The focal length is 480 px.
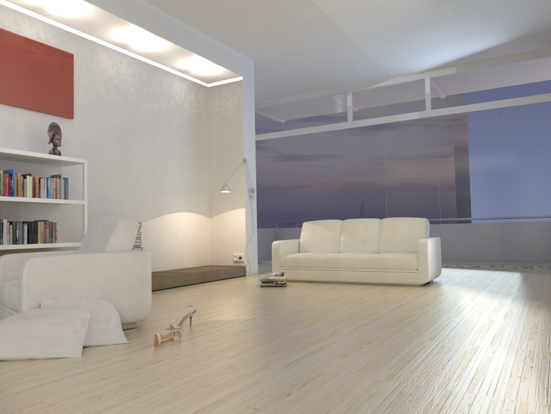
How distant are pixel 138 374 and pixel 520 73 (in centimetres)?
882

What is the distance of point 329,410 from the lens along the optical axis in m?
1.87

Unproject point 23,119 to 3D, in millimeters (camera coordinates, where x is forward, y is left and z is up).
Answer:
(5244, 2770, 961)

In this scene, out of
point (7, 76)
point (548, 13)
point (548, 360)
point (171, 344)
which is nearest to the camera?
point (548, 360)

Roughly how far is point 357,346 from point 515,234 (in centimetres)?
628

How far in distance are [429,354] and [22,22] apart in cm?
533

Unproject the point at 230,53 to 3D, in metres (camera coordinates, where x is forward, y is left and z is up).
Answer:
(7.52, 0.71, 2.42)

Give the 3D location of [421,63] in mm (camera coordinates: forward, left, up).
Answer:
(8391, -2559, 2512)

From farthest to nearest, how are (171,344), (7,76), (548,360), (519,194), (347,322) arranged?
(519,194)
(7,76)
(347,322)
(171,344)
(548,360)

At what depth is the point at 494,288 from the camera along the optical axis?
5.47 meters

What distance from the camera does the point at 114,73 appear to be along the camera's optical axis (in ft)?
20.9

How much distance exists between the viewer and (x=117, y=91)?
6.40 meters

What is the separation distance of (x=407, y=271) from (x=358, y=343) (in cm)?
301

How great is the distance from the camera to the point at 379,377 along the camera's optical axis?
2275 millimetres

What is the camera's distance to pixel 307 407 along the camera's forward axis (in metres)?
1.91

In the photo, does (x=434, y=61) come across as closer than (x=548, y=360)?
No

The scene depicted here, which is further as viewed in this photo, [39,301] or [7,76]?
[7,76]

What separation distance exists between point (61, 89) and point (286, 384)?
15.8 feet

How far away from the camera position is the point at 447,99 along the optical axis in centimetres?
1586

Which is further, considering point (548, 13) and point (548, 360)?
point (548, 13)

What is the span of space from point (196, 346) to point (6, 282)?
5.41 ft

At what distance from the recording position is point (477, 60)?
8261mm

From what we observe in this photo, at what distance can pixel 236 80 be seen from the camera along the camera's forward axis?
7844mm
